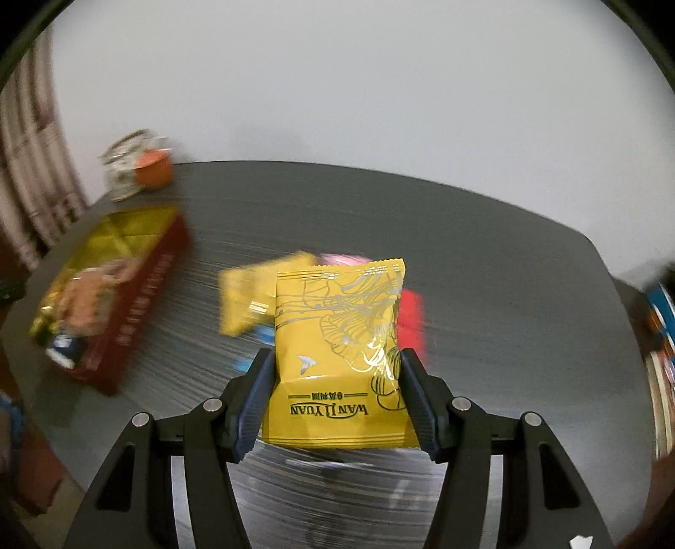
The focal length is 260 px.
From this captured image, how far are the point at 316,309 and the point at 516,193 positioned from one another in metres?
0.461

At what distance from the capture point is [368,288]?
11.9 centimetres

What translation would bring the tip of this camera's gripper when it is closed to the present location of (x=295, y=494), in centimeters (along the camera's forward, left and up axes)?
(0.7, 2.8, -10.7)

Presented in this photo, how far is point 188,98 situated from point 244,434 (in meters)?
0.596

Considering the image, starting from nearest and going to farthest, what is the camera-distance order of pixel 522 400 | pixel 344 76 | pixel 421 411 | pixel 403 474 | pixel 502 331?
1. pixel 421 411
2. pixel 403 474
3. pixel 522 400
4. pixel 502 331
5. pixel 344 76

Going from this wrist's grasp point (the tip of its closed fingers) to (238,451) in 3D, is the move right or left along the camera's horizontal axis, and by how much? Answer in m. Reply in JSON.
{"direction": "left", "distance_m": 0.030}

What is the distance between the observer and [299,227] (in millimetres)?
318

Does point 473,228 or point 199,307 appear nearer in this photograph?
point 199,307

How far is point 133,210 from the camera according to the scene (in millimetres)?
278

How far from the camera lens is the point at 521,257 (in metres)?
0.295

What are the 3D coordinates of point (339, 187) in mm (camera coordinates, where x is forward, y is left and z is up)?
(388, -9, 154)

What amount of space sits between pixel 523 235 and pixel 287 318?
39.6cm

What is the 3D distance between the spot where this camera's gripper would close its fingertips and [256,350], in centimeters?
10.7

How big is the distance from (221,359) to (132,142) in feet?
1.774

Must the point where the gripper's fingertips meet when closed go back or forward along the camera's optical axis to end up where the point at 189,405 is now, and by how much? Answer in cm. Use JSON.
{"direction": "forward", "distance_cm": 4.4}

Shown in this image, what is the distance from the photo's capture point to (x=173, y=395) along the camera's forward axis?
17.6cm

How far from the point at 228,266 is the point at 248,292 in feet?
0.209

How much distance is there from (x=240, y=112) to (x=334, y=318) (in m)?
0.476

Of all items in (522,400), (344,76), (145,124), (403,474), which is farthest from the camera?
(145,124)

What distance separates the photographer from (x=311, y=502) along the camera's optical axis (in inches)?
5.20

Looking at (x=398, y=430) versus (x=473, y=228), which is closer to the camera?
(x=398, y=430)

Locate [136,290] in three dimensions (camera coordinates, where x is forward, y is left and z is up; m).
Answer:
(0.202, 0.194, -0.005)

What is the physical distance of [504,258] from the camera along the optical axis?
0.958ft

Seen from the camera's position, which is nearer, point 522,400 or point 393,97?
point 522,400

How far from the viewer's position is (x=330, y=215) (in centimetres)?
33.5

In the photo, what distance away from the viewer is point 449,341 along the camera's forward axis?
217 mm

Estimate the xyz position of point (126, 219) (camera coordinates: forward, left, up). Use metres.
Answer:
(0.288, 0.310, 0.099)
